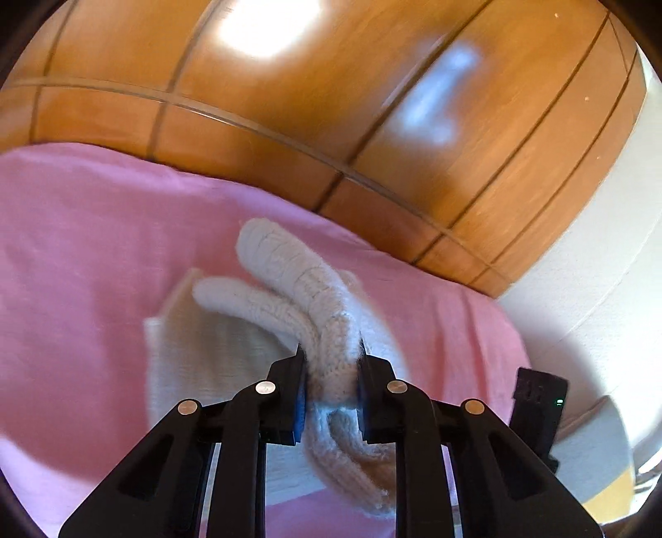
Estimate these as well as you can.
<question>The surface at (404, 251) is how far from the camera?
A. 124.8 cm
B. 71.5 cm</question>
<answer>B.</answer>
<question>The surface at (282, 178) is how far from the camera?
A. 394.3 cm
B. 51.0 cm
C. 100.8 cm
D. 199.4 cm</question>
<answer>B.</answer>
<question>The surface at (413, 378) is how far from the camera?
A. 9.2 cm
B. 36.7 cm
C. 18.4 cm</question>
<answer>B.</answer>
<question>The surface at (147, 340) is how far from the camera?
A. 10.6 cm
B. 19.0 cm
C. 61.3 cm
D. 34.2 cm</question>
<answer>B.</answer>
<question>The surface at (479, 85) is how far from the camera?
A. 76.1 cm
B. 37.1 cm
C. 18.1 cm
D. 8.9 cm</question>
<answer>B.</answer>
